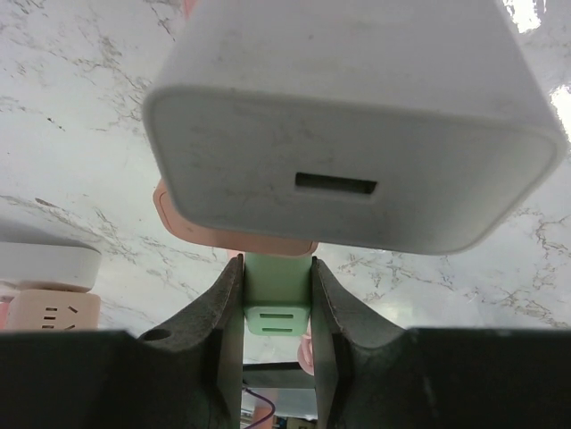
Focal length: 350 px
Input: Say which is nearer to the lens: the point at x=297, y=399 or the point at x=125, y=248.
Output: The point at x=125, y=248.
Input: How far is the point at x=125, y=248 from the white block @ x=357, y=134?
Output: 27.6 cm.
Input: Compute the depth of the point at x=472, y=168 in camera coordinates.
Output: 4.5 cm.
Input: When you look at this picture and think about how far things are from the camera, which would you say is nearer, the white block @ x=357, y=134 or the green plug @ x=277, y=313?
Output: The white block.
Input: From where the camera is, is the point at x=445, y=179 the more distant one compared to the point at x=92, y=223? Answer yes or no.
Output: No.
Input: Work out how far the point at x=542, y=37 is from the camera's viewpoint.
Output: 10.6 cm.
Input: Can you tell how far the point at x=120, y=22 is from the camera?
Output: 12.3 cm.
